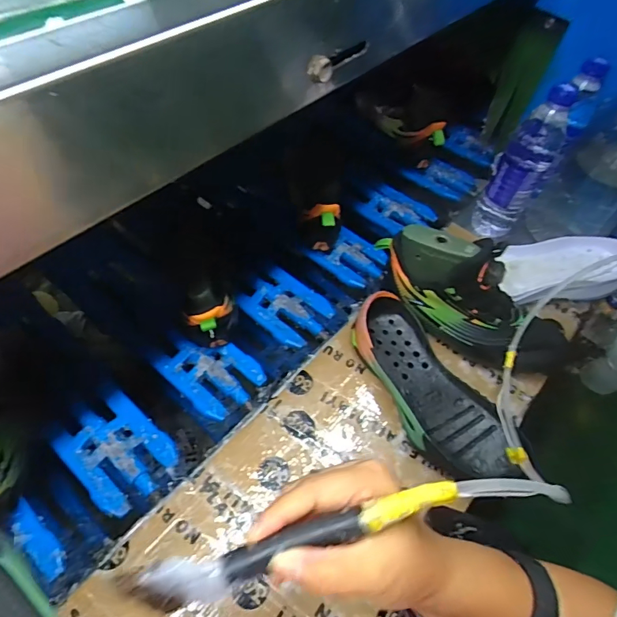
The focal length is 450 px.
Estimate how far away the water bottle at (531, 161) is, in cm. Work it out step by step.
Endpoints: (573, 86), (478, 235)
Actual size ≈ 25.0 cm
Size in the image = √((573 - 478)² + (235 - 86)²) = 177 px
Depth = focal length · actual size / size in the image = 450 · 25.0 / 177 = 63.6 cm
